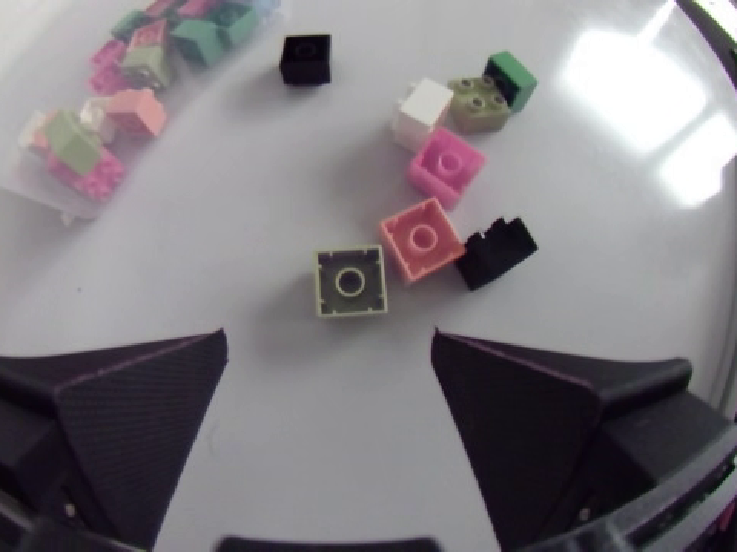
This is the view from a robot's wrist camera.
- measured depth of the pale yellow brick seen at (352, 284): 6.4 inches
- which nearer point (178, 528) or point (618, 335): Point (178, 528)
- additional distance point (533, 197) beyond point (361, 471): 1.3 inches
- spatial distance point (181, 259) to the pale yellow brick seen at (352, 284): 4.0 inches
- sensor-to-point (505, 111) distance: 7.3 inches
- lens-to-point (151, 106) distance: 6.7 inches
- camera-to-point (181, 259) distance: 7.0 inches
- point (151, 106)–point (505, 111) distance: 8.8 inches
